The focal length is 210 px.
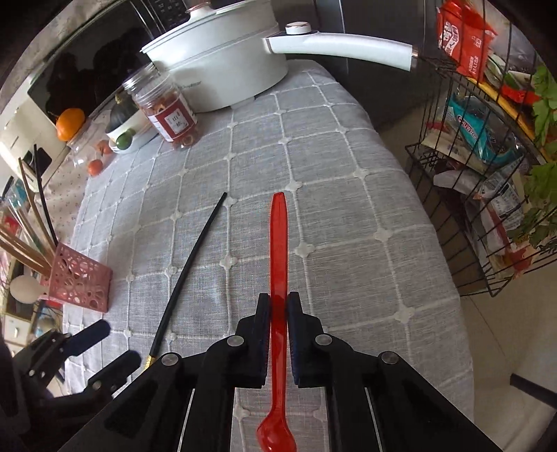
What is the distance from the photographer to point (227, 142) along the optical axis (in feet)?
0.874

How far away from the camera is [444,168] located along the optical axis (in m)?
0.261

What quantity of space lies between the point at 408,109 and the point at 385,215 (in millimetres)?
741

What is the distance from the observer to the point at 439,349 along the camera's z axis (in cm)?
12.1

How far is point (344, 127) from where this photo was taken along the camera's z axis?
0.228 meters

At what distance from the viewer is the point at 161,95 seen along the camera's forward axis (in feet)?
0.641

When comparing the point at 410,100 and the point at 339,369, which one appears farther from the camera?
the point at 410,100

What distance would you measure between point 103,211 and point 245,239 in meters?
0.309

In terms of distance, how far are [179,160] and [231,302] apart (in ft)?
0.752

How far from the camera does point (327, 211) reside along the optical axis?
0.195 meters

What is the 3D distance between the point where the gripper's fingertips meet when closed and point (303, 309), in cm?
4.4

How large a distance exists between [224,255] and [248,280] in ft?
0.122

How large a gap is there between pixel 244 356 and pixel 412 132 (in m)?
0.806

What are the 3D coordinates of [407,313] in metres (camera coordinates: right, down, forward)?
(0.100, 0.054, 0.141)

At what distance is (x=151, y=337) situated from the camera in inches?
7.32

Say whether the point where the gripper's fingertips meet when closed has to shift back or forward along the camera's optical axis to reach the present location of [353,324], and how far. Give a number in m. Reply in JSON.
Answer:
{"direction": "forward", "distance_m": 0.023}

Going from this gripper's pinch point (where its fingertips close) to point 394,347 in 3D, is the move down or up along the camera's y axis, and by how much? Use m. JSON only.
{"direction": "down", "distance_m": 0.043}

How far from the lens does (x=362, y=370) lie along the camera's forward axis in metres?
0.063

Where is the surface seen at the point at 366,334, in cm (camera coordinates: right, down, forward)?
(6.6, 6.9, 14.6)

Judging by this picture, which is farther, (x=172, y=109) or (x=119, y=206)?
(x=119, y=206)

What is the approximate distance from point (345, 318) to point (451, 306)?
3.81 inches

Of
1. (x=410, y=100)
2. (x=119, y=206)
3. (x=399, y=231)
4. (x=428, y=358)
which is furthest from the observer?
(x=410, y=100)

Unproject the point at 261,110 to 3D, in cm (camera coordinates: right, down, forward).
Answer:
(-2.7, -20.3, 27.8)

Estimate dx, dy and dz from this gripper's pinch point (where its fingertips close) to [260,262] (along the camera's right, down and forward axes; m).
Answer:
(-0.019, -0.020, 0.063)

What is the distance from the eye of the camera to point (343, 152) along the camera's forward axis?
21.5 cm

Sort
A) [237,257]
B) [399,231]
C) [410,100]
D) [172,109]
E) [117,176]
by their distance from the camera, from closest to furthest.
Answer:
[399,231] → [237,257] → [172,109] → [117,176] → [410,100]

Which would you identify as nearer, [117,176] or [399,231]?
[399,231]
